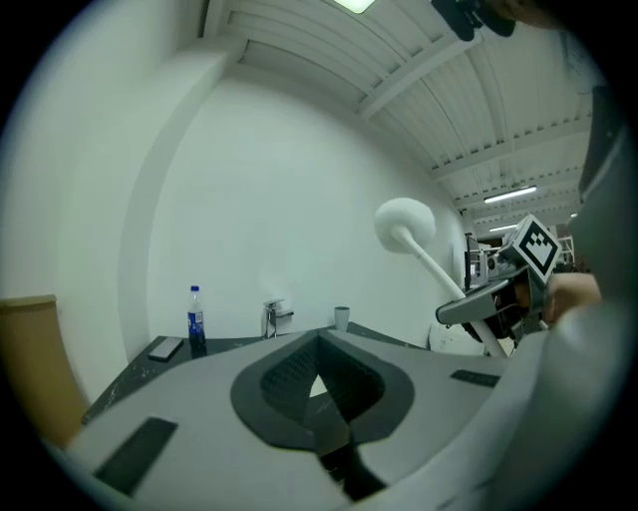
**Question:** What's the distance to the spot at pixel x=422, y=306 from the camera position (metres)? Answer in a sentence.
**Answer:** The estimated depth of the spot at pixel x=422, y=306 from the camera is 1.592 m.

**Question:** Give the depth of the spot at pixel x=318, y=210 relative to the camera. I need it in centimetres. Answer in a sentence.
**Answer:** From where the picture was taken, the spot at pixel x=318, y=210 is about 95.0 cm away.

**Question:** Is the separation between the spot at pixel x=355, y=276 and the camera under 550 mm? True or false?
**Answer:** false

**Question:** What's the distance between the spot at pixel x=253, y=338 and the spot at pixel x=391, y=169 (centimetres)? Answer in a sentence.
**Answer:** A string stretched from the spot at pixel x=253, y=338 to the spot at pixel x=391, y=169 would measure 206.4 cm.

